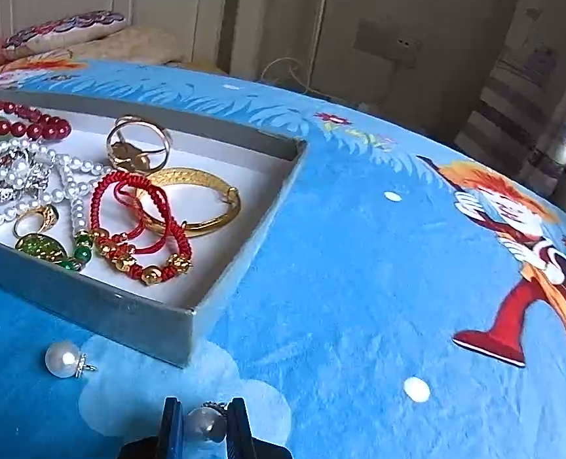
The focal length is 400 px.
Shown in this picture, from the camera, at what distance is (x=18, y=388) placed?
0.114 m

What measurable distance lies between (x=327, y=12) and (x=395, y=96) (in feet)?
0.982

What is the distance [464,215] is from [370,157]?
97 mm

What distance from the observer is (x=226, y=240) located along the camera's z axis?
8.00 inches

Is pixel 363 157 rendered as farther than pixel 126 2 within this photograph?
No

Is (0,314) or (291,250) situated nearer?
(0,314)

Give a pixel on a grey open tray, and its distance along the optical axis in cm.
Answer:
(67, 295), 13.5 cm

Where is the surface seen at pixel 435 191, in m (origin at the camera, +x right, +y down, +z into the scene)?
(0.133, -0.038, 0.334)

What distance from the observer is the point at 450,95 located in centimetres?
103.9

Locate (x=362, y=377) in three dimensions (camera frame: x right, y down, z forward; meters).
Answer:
(0.034, 0.059, 0.156)

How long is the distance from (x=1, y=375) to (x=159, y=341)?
64mm

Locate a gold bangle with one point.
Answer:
(198, 209)

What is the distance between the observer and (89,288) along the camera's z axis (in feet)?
0.420

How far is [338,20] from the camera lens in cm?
103.7

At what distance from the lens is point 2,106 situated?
10.36 inches

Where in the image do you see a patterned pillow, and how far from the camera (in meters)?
[67, 26], 0.889 meters

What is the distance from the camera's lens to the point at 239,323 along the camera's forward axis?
6.50 inches

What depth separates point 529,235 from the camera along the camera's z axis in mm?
330

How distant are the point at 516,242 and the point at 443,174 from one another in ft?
0.338

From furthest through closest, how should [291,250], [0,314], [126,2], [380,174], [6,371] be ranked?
[126,2], [380,174], [291,250], [0,314], [6,371]
